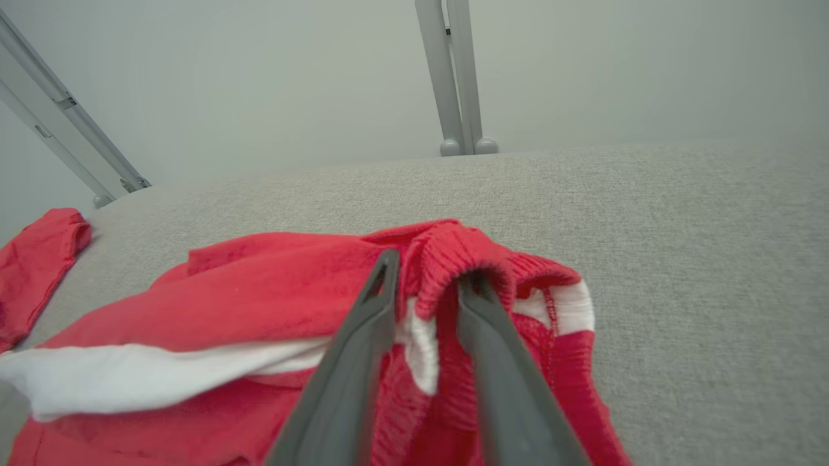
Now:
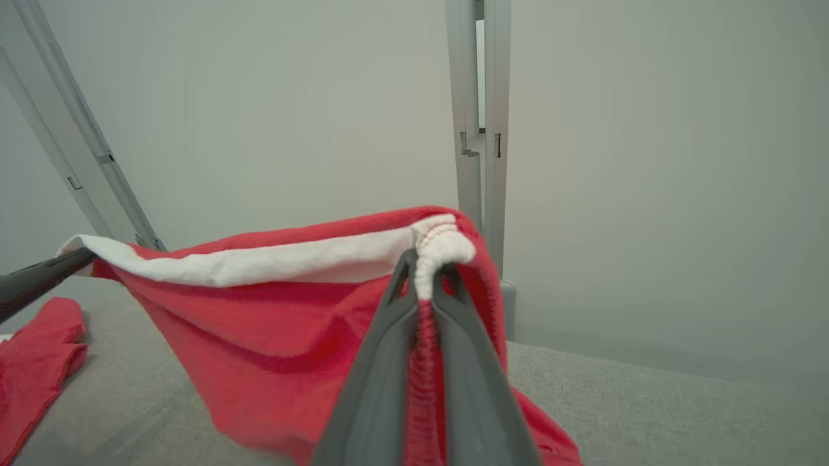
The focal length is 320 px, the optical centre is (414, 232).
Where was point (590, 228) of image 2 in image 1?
[566, 49]
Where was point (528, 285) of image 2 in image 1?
[512, 132]
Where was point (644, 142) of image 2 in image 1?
out of view
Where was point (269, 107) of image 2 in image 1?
out of view
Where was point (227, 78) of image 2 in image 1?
out of view
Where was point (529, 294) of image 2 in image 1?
[515, 142]
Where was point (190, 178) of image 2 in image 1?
[155, 98]
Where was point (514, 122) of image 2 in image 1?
out of view
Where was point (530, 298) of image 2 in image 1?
[516, 146]
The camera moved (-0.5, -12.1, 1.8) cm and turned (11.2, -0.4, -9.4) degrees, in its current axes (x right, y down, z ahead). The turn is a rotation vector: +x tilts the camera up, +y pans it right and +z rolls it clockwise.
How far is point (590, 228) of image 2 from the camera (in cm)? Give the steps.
In image 1: (566, 49)
Lens distortion: small
Corrected for the turn = (566, 49) rotated by (-11.2, 0.4, 9.4) degrees = (578, 148)
Shift in y = 148 - 228 = -80 px
Pixels from centre = 148 - 232 = -84 px
Depth = (focal length * move down - pixels from centre * move ahead) / shift = (320 * (-12.1) - (-84) * 1.8) / (-80) = (-3872 - (-151.2)) / (-80) = -3720.8 / (-80) = 46.5 cm
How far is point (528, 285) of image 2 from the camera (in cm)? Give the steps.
In image 1: (512, 132)
Lens distortion: small
Corrected for the turn = (512, 132) rotated by (-11.2, 0.4, 9.4) degrees = (520, 214)
Shift in y = 214 - 285 = -71 px
Pixels from centre = 214 - 232 = -18 px
Depth = (focal length * move down - pixels from centre * move ahead) / shift = (320 * (-12.1) - (-18) * 1.8) / (-71) = (-3872 - (-32.4)) / (-71) = -3839.6 / (-71) = 54.1 cm
